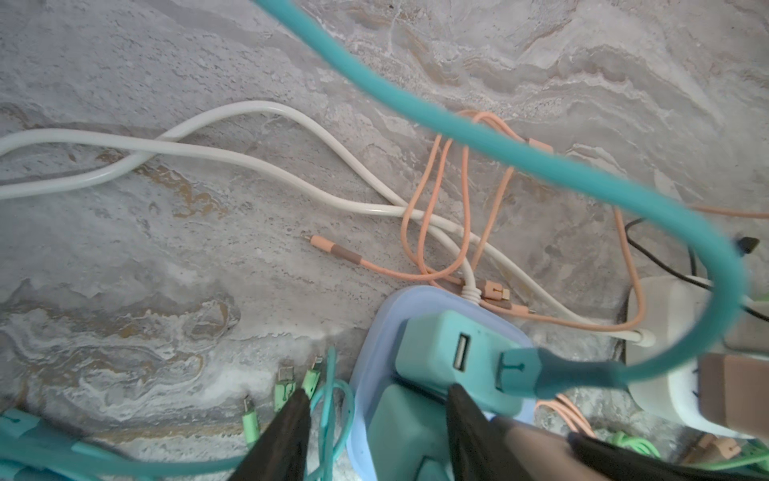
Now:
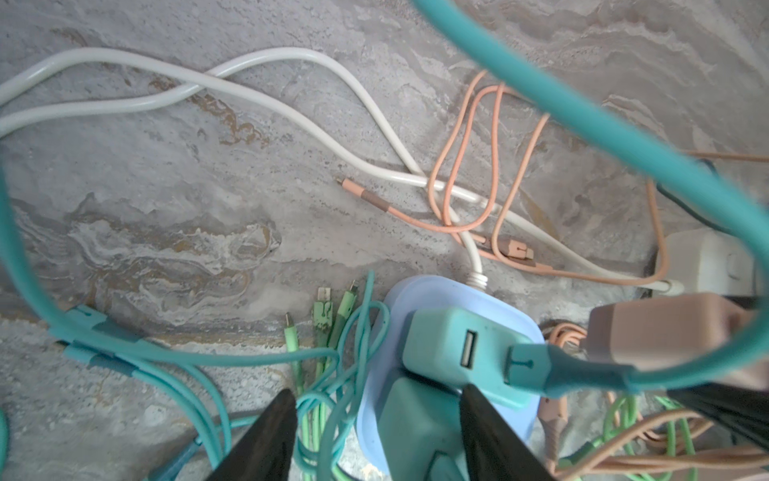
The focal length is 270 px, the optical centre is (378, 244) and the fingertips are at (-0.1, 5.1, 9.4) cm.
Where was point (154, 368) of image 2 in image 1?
[92, 478]
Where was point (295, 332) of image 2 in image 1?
[255, 417]
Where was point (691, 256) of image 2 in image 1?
[662, 305]
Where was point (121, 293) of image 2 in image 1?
[57, 390]
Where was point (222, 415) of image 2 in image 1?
out of view
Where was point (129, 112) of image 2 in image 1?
[73, 189]
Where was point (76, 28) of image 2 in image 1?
[16, 103]
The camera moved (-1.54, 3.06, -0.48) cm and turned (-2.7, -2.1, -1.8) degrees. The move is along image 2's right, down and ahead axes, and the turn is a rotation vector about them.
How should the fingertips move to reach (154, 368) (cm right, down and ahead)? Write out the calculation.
Same point in image 1: (92, 478)
Lens distortion: small
With the camera's turn undone = (92, 478) rotated by (2.7, 2.1, 1.8) degrees = (116, 441)
Parallax in y = 441 - 368 = 73 px
Pixels from centre = 441 - 244 = 197 px
Depth = (focal length * move down - pixels from centre * move ahead) / parallax = (270 * 3.06 - 197 * (-0.48)) / 73 = (826.2 - (-94.56)) / 73 = 920.76 / 73 = 12.6 cm
Right of the camera: about -10.5 cm
Down from the camera: about 5.4 cm
From the fingertips = (right, down, depth) - fingertips = (-10.5, 5.4, 12.6) - (-0.1, 5.1, 9.4) = (-10.4, 0.3, 3.2) cm
Between the fingers? no
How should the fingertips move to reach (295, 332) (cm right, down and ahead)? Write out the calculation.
Same point in image 1: (255, 417)
Lens distortion: small
With the camera's turn undone = (255, 417) rotated by (2.7, 2.1, 1.8) degrees = (265, 393)
Parallax in y = 393 - 332 = 61 px
Pixels from centre = 393 - 244 = 149 px
Depth = (focal length * move down - pixels from centre * move ahead) / parallax = (270 * 3.06 - 149 * (-0.48)) / 61 = (826.2 - (-71.52)) / 61 = 897.72 / 61 = 14.7 cm
Right of the camera: about -4.5 cm
Down from the camera: about 4.5 cm
From the fingertips = (right, down, depth) - fingertips = (-4.5, 4.5, 14.7) - (-0.1, 5.1, 9.4) = (-4.4, -0.6, 5.3) cm
Between the fingers? no
